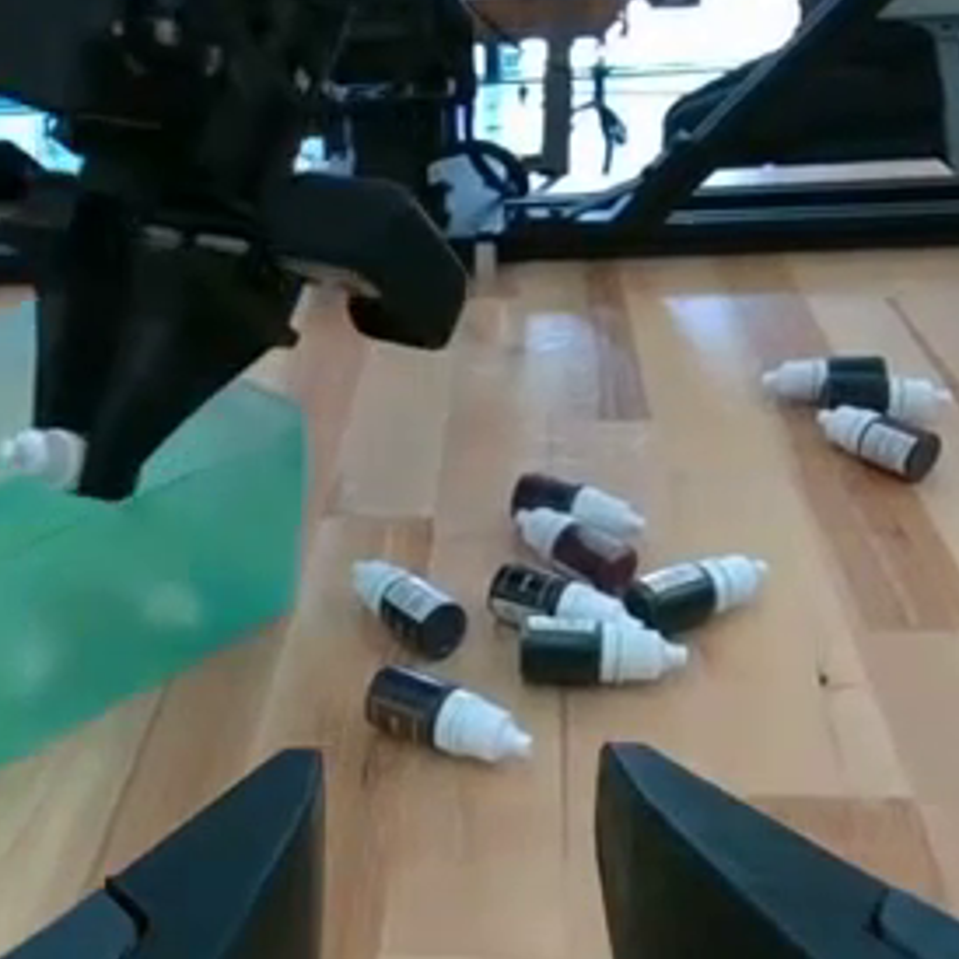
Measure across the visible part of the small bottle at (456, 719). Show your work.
Actual size ≈ 4.8 cm
Edges: (367, 692), (531, 743)
Apparent size = √((531 - 367)² + (743 - 692)²) = 172 px
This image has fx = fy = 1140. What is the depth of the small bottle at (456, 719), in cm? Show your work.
Depth = focal length × actual size / apparent size = 1140 × 4.8 / 172 = 31.8 cm
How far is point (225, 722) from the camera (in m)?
0.34
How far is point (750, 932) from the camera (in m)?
0.07
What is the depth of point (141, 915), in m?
0.07
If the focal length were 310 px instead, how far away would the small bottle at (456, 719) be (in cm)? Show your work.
Depth = focal length × actual size / apparent size = 310 × 4.8 / 172 = 8.7 cm
